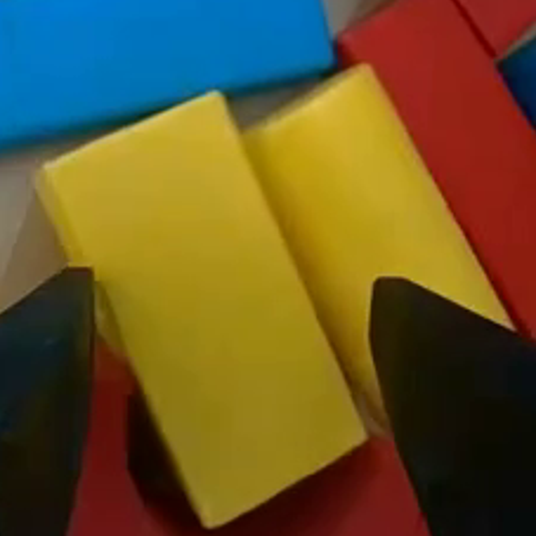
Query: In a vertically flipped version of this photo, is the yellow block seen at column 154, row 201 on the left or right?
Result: left
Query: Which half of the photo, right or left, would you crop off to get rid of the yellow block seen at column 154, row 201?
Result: left
